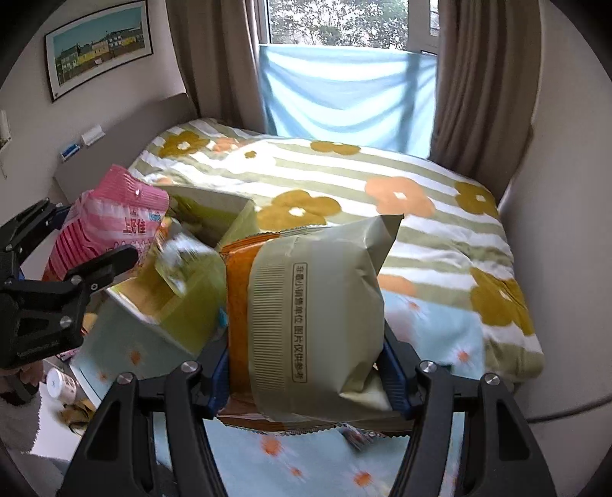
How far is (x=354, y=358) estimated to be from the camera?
8.1 cm

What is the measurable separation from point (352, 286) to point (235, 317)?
50 mm

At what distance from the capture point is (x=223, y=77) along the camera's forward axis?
1.116 metres

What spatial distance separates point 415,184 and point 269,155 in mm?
687

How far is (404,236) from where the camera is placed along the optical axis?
715 millimetres

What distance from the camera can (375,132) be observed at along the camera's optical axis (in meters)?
1.238

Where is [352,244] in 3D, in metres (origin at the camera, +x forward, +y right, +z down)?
(0.096, 0.019, -0.007)

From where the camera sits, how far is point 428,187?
862mm

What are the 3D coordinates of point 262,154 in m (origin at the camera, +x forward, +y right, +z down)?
(1.059, -0.213, -0.520)

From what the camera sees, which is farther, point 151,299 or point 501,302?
point 501,302

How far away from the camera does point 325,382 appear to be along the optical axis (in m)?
0.077

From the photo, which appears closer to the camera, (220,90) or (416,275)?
(416,275)

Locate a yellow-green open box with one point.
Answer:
[199,264]

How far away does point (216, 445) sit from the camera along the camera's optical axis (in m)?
0.230

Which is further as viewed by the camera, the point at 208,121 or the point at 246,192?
the point at 208,121

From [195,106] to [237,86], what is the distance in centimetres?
35.6

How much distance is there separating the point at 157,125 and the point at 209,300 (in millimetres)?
1428

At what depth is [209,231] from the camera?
0.463m

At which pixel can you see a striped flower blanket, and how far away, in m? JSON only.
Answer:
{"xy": [344, 180], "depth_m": 0.904}
